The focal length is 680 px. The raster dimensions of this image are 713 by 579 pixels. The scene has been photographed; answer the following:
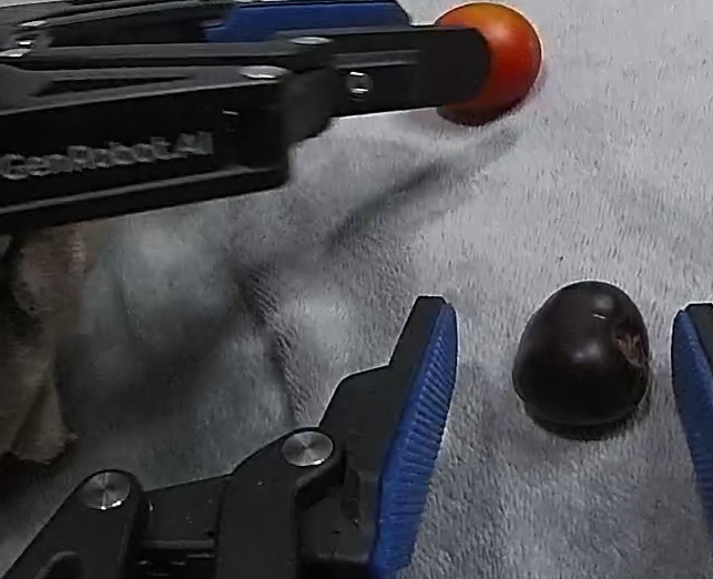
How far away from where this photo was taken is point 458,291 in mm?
156

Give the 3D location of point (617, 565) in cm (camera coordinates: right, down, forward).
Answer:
(4.2, 5.2, 11.0)

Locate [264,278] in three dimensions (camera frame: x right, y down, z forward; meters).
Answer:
(-0.025, -0.002, 0.184)

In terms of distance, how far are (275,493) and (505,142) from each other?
4.88 inches

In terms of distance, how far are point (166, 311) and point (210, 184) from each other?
97 mm

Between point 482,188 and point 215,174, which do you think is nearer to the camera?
point 215,174

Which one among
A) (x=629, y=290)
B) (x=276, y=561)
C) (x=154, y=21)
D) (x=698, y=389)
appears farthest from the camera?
(x=154, y=21)

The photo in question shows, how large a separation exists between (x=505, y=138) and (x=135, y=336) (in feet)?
0.40

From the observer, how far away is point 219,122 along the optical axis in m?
0.10

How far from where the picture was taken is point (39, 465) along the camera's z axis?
0.19m

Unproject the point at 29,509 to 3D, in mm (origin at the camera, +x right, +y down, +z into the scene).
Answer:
(-103, 70, 185)

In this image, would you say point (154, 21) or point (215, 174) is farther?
point (154, 21)

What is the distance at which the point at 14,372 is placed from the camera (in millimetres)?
154

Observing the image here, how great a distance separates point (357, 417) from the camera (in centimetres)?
9.5

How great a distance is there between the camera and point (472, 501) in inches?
5.10

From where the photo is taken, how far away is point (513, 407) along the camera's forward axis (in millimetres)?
135

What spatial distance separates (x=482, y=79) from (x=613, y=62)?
45 millimetres

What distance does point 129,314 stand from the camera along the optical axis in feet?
0.66

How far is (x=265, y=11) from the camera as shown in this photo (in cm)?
17.1

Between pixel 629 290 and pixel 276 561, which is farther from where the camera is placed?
pixel 629 290

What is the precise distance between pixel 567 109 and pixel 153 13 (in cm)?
11.5

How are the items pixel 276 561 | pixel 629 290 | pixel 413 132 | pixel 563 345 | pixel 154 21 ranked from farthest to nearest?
pixel 413 132
pixel 154 21
pixel 629 290
pixel 563 345
pixel 276 561

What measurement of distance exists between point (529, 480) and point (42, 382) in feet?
0.40
